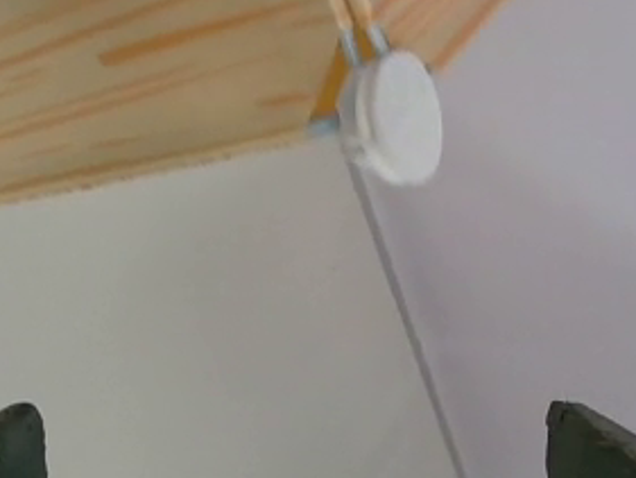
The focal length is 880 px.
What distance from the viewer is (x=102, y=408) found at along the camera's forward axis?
1.829 ft

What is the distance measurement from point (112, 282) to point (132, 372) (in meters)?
0.062

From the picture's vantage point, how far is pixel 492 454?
3.081ft

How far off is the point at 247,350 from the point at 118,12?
438 millimetres

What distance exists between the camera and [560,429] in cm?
14.1

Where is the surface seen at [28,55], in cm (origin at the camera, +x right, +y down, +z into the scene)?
(-9.6, -6.0, 29.6)

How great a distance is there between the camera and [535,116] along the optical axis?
0.718m

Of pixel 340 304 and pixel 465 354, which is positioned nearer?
pixel 340 304

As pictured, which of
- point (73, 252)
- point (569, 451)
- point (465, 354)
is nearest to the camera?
point (569, 451)

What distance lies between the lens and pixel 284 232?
71.8 cm

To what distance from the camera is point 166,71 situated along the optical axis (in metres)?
0.269

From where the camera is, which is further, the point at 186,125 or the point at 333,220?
the point at 333,220

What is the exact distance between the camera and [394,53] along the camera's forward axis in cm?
24.3

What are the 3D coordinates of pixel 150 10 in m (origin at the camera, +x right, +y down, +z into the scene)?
(-0.048, -0.065, 0.258)

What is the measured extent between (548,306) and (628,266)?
0.286 ft

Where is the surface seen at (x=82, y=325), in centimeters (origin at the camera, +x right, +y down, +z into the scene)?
(-14.8, 5.4, 54.9)

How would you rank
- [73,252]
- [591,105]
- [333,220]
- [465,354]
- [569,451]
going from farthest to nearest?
[465,354] → [333,220] → [591,105] → [73,252] → [569,451]

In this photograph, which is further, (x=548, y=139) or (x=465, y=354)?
(x=465, y=354)

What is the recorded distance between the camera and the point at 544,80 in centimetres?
69.9

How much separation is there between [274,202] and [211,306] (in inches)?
4.41

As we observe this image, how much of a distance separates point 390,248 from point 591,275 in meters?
0.191

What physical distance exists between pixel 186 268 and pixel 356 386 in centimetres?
23.8

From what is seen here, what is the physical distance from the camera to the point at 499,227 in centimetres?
78.7
